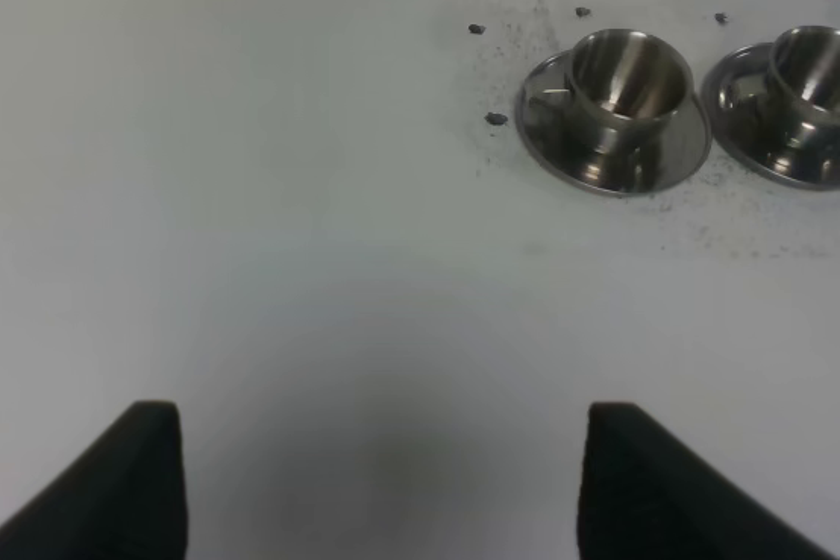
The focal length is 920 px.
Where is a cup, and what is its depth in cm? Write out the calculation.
Position in the image: (630, 82)
Edges: (569, 91), (692, 91)
Size in pixels = 692 - 569 = 123 px
Actual size: about 5.7 cm
Distance = focal length * actual size / size in pixels = 920 * 5.7 / 123 = 42.6 cm
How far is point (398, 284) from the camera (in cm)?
40.0
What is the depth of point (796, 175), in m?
0.443
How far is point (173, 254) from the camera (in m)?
0.402
